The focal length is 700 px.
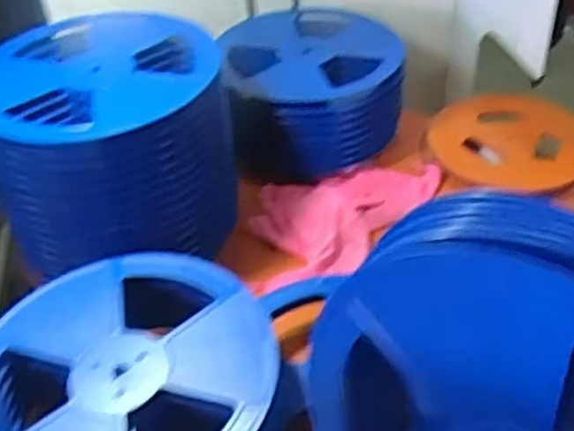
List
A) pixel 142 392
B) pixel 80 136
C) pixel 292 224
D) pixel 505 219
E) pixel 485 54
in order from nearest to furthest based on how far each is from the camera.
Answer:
1. pixel 505 219
2. pixel 142 392
3. pixel 80 136
4. pixel 292 224
5. pixel 485 54

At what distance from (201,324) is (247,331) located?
0.052 m

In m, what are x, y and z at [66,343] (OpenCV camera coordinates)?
(-0.237, 0.137, 0.781)

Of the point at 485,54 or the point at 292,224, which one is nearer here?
the point at 292,224

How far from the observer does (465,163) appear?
1173 millimetres

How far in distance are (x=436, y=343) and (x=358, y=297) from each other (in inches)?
2.09

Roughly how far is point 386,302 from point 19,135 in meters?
0.565

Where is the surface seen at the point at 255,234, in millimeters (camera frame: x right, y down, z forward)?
(-45, 27, 1068)

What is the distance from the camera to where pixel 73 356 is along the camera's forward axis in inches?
30.35

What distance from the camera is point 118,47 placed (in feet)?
3.281

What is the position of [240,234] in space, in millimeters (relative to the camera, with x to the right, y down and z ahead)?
(-67, 25, 1054)

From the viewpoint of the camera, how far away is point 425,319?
413mm

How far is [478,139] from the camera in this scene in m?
1.220

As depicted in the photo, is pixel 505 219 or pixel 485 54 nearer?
pixel 505 219

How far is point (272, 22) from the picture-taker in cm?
127.9

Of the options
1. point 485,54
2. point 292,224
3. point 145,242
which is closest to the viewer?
point 145,242

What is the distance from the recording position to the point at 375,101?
1.121 meters

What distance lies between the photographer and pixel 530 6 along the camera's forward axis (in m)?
1.378

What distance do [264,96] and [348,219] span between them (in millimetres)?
234

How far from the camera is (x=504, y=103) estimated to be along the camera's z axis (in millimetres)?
1265

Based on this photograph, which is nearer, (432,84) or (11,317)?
(11,317)

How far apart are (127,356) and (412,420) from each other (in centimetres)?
35.6

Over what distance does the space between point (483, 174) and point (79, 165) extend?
0.667 m
